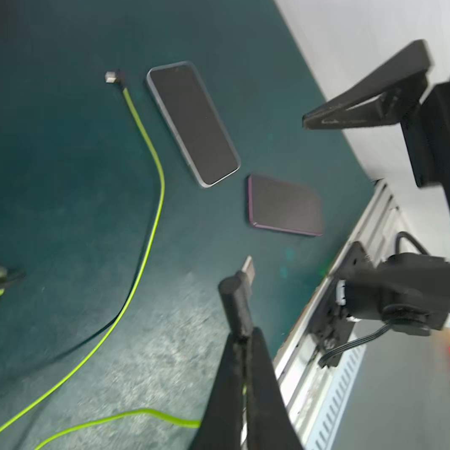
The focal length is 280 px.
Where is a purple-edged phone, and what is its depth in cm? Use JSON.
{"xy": [284, 204], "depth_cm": 42.5}
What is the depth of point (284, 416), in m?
0.063
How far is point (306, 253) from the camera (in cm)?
43.3
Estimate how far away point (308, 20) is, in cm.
60.7
